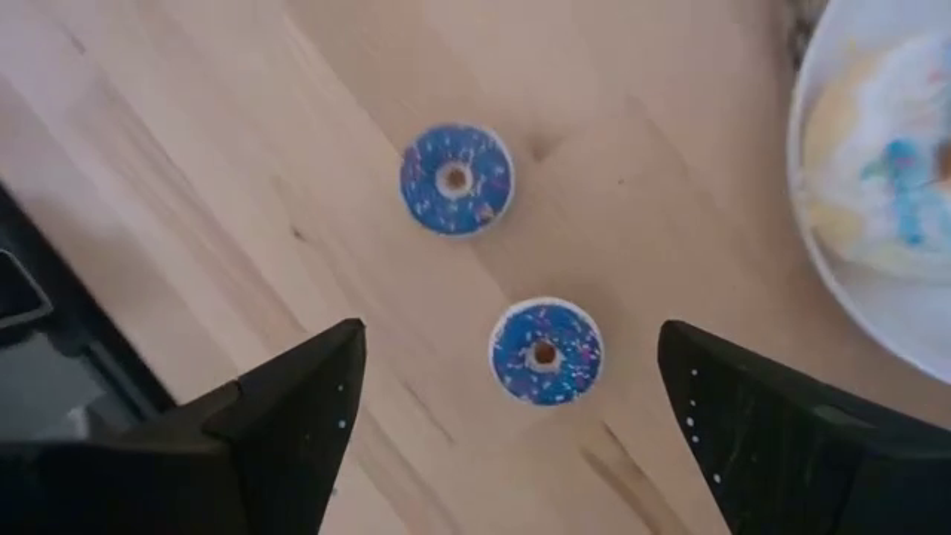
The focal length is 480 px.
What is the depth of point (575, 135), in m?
0.20
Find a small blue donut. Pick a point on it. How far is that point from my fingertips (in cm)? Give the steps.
Where the fingertips would meet: pixel (519, 347), depth: about 10.9 cm
Small blue donut: pixel (456, 171), depth: about 19.4 cm
Forward = object depth - fingertip depth = 19.4 - 10.9 = 8.5 cm
Right of the fingertips: about -1.7 cm
Down from the fingertips: about -5.7 cm
Distance = sqrt(forward^2 + right^2 + down^2) = sqrt(8.5^2 + (-1.7)^2 + (-5.7)^2) = 10.4 cm
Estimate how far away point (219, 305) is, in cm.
24.2
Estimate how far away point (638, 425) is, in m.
0.21
